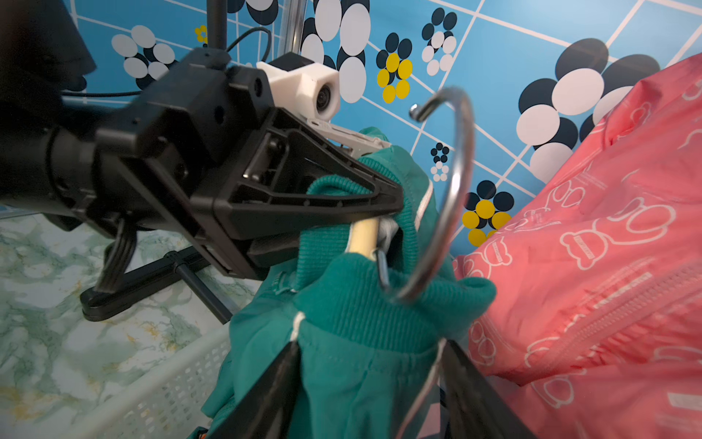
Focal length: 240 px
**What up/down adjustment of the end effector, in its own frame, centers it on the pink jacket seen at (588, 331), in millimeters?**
down 74 millimeters

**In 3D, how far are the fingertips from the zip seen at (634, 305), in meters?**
0.199 meters

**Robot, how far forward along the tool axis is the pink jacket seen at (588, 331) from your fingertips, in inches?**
2.8 inches

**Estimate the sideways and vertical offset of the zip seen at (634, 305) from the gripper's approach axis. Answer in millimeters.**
right 184 millimeters, down 39 millimeters

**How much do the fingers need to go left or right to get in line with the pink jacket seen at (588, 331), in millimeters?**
right 174 millimeters

